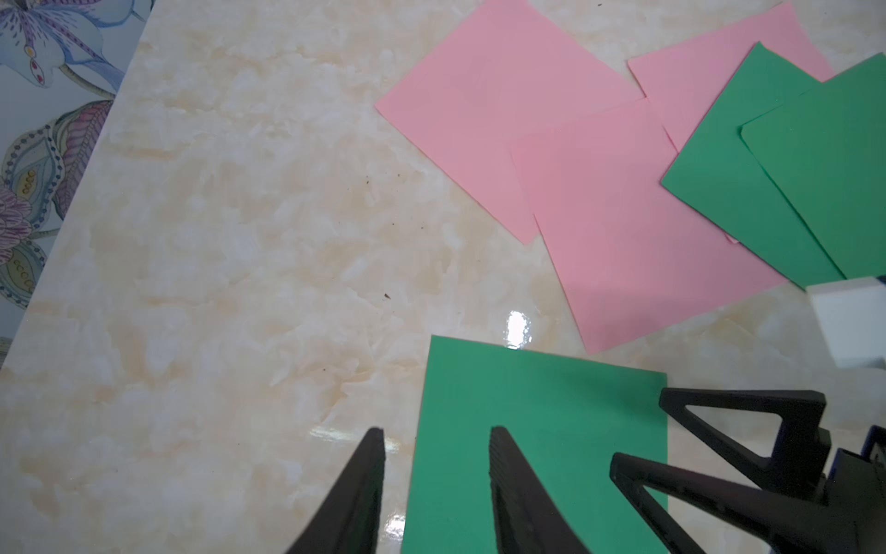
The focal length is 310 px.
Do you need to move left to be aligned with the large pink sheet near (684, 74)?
no
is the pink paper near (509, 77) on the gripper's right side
yes
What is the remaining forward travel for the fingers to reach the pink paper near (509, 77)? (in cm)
28.5 centimetres or so.
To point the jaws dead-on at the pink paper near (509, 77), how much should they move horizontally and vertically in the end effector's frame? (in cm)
The alignment correction needed for the pink paper near (509, 77) in the gripper's own frame is 6.9 centimetres right and 10.8 centimetres up.
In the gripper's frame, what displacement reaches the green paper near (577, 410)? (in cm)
The TCP reaches the green paper near (577, 410) after a tool-frame translation of 10.6 centimetres right, 10.9 centimetres down and 10.4 centimetres forward.
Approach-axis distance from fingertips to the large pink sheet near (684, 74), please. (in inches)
11.4 inches or so.
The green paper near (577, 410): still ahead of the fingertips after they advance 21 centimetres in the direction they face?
no
